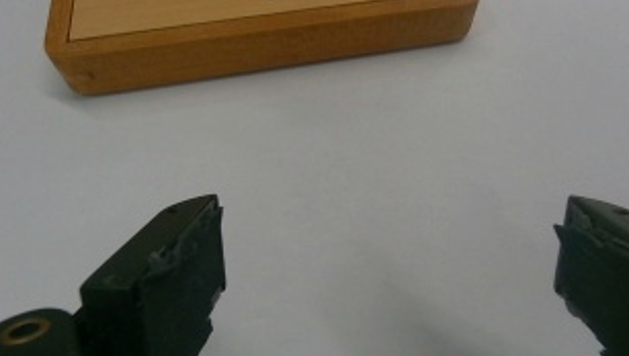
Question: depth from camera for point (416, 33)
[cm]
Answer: 19.2

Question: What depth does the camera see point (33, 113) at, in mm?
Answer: 186

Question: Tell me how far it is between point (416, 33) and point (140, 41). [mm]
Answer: 112

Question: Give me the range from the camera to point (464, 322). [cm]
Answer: 13.0

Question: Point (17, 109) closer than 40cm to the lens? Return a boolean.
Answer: true

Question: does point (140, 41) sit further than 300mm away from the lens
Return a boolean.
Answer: false

